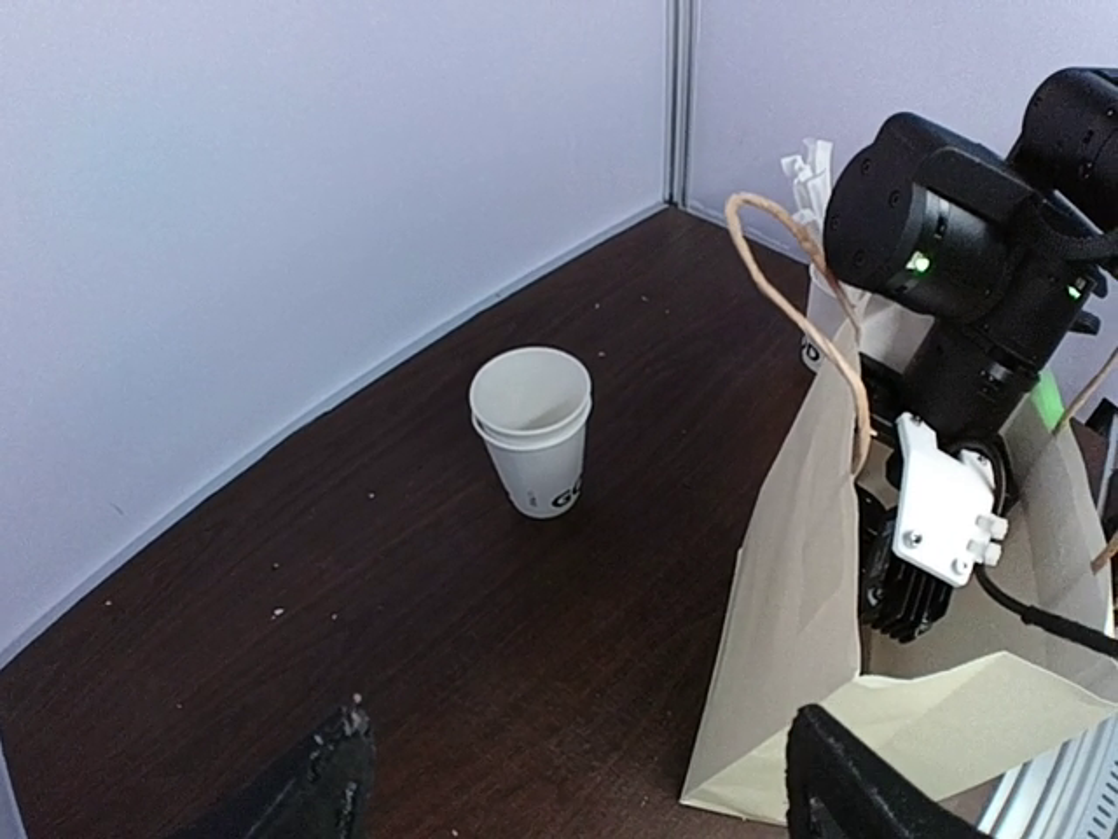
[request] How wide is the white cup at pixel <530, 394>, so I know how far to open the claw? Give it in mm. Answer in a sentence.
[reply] The width across the white cup at pixel <530, 394> works out to 76 mm.
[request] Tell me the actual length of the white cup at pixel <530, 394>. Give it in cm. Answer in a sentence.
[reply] The span of the white cup at pixel <530, 394> along its longest direction is 14.0 cm.
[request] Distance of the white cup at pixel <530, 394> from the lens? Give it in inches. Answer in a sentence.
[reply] From the viewpoint of this photo, the white cup at pixel <530, 394> is 17.9 in away.
